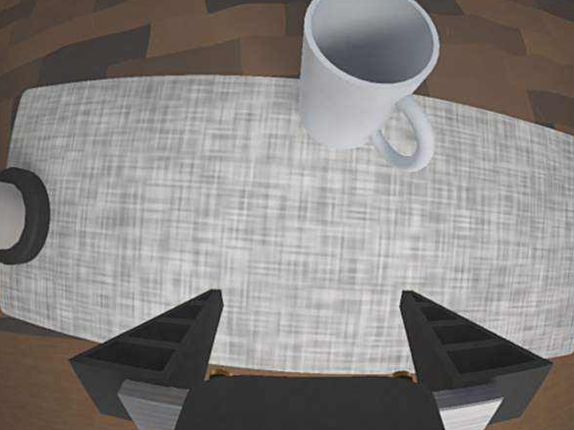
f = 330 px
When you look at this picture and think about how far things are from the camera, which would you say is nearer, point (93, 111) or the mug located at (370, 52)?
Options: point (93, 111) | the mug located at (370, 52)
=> the mug located at (370, 52)
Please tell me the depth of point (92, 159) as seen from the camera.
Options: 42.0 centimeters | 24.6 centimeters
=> 24.6 centimeters
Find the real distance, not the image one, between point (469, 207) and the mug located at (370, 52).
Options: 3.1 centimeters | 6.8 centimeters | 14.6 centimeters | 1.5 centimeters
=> 14.6 centimeters
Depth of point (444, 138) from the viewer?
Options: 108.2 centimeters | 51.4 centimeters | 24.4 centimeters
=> 24.4 centimeters
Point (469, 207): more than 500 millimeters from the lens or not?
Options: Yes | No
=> No
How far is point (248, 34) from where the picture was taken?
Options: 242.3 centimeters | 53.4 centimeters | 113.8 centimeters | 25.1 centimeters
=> 25.1 centimeters
